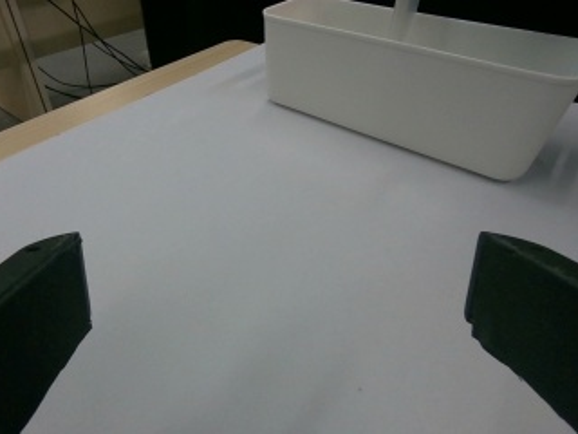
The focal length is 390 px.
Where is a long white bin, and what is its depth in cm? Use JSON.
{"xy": [459, 93], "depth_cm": 30.8}
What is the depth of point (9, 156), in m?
0.37
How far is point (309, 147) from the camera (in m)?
0.38
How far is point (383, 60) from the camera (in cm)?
33.2
